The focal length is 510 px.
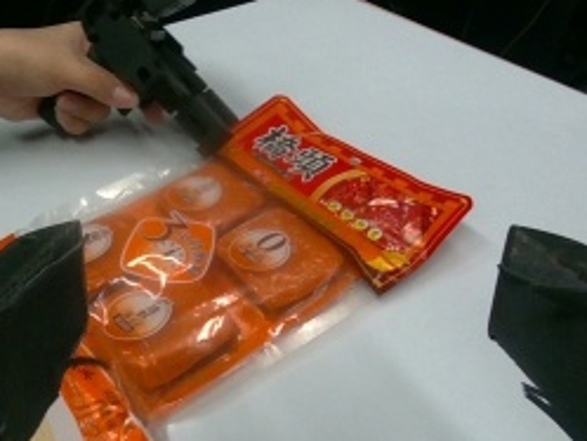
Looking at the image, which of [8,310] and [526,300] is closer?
[8,310]

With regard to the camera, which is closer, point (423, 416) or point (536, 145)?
point (423, 416)

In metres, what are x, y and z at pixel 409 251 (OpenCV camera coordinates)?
(0.066, 0.018, 0.307)

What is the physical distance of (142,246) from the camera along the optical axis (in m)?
0.29

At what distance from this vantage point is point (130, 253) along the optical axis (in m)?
0.29

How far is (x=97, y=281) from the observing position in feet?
0.90

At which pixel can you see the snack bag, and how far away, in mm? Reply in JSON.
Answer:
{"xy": [210, 274], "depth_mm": 281}

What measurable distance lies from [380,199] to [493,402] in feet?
0.45

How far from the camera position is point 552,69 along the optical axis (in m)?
1.64

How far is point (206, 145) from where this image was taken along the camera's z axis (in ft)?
1.21

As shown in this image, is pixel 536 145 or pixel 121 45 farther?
pixel 536 145

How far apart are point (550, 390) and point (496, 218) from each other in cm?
28.9

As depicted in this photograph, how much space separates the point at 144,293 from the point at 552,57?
1.66 m

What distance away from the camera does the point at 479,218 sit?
1.172 feet

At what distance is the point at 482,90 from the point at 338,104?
0.13m

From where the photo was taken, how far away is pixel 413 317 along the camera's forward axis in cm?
29.3

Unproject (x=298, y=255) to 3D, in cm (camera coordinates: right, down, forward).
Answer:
(0.2, 2.0, 29.5)

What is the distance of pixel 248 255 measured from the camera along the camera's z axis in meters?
0.29
